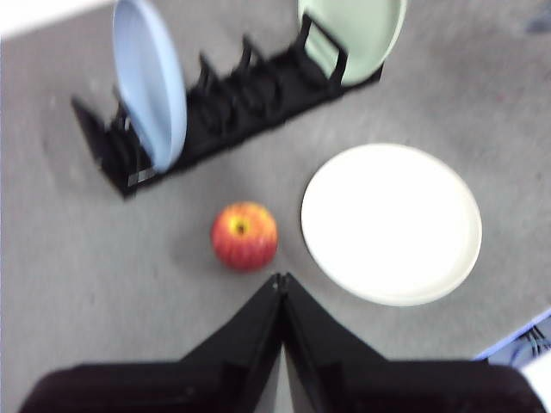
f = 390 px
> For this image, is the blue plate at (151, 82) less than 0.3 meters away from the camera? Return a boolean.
False
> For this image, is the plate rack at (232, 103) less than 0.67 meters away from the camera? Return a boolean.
True
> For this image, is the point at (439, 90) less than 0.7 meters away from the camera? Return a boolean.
True
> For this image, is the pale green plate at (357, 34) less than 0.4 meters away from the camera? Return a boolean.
False
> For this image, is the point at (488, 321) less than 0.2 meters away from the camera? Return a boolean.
False
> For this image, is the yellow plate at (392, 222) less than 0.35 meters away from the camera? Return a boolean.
False
